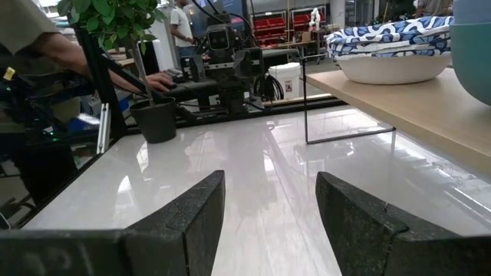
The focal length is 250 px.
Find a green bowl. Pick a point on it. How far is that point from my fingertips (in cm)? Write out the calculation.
Where the fingertips would meet: at (269, 181), depth ~ 10.9 cm
Green bowl: at (469, 34), depth ~ 18.8 cm
Forward = object depth - fingertip depth = 18.8 - 10.9 = 7.9 cm
Right of the fingertips ~ 16.1 cm
Down from the fingertips ~ -9.8 cm
Distance = sqrt(forward**2 + right**2 + down**2) = sqrt(7.9**2 + 16.1**2 + (-9.8)**2) = 20.4 cm
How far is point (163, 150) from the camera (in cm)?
60.3
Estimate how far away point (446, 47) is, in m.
0.298
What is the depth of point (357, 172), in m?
0.411
